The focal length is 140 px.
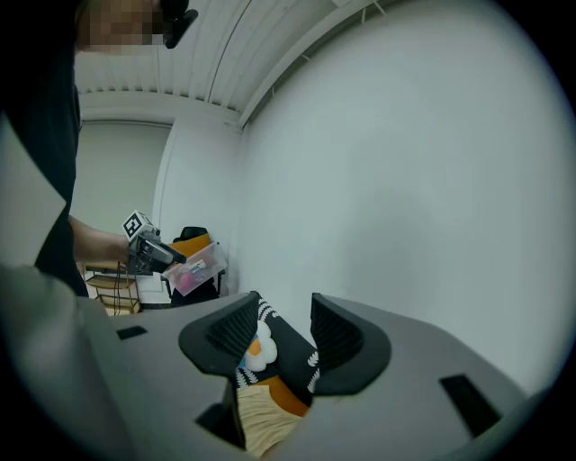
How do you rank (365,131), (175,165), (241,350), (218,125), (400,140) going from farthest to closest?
1. (218,125)
2. (175,165)
3. (365,131)
4. (400,140)
5. (241,350)

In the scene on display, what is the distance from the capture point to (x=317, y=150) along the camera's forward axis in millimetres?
647

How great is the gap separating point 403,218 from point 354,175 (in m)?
0.244

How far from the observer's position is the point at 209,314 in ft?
0.213

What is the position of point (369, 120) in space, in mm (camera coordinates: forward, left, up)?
(410, -327, 435)

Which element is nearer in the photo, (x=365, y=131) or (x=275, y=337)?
(x=365, y=131)

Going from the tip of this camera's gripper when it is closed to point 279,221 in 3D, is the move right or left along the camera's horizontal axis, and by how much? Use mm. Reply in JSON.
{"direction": "left", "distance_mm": 51}

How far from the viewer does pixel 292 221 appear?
30.52 inches

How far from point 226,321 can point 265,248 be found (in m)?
0.979

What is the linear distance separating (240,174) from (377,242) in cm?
187.9

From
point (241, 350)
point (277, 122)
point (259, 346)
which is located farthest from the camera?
point (277, 122)

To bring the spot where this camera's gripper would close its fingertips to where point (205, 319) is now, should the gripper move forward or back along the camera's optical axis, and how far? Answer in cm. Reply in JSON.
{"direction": "back", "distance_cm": 4.7}

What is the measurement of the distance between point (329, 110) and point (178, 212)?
1902 mm

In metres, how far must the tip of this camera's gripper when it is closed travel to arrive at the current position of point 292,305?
0.712

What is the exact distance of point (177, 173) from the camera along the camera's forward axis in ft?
4.661

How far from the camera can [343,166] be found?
51.4 cm

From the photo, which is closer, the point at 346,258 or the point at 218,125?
the point at 346,258

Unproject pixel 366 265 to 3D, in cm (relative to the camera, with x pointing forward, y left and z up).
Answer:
(40.7, -26.3, -12.4)

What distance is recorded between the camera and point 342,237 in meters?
0.498

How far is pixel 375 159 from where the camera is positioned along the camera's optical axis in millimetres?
401

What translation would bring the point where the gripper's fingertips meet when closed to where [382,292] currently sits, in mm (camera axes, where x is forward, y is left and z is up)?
(245, -301, -148)

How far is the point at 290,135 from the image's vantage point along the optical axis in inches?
34.57

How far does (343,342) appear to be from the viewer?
6.3 cm

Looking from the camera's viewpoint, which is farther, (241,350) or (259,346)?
(259,346)

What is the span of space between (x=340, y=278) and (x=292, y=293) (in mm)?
341

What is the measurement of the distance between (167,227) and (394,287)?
2136 millimetres

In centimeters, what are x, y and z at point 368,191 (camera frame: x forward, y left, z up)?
(42.4, -28.0, 12.9)
